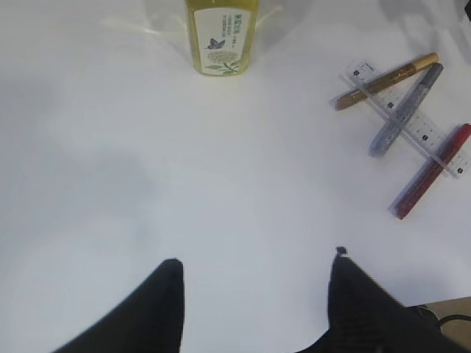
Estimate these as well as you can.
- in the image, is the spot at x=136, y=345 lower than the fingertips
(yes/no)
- yes
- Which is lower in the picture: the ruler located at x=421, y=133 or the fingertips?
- the fingertips
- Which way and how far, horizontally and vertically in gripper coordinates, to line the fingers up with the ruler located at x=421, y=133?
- right by 18.4 cm, then down by 3.6 cm
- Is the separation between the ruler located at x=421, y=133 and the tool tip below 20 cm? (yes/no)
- no
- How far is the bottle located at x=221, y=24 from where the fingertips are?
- approx 26.1 cm
